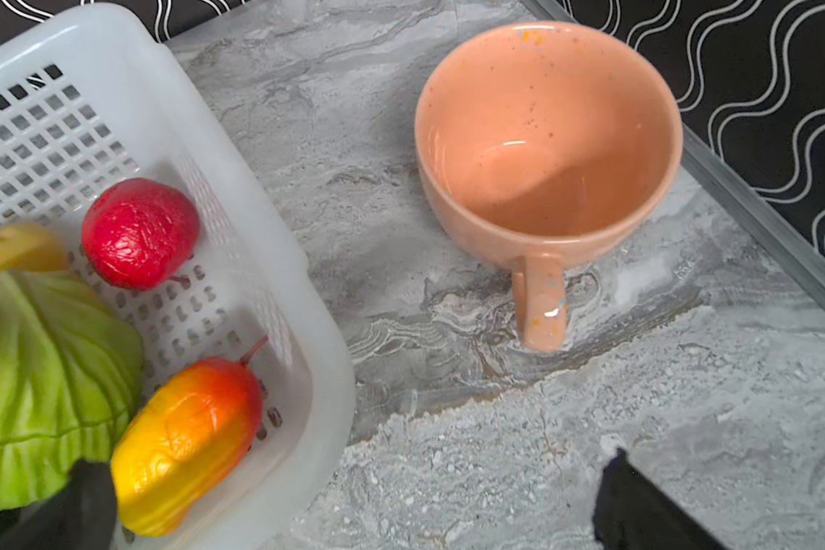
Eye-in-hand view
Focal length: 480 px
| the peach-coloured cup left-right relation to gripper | right |
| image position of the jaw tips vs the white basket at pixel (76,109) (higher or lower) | lower |
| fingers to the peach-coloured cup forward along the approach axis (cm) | 21.5 |
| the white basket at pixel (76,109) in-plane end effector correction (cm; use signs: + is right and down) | (-16.3, -0.9) |
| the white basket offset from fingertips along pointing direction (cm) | 22.3 |
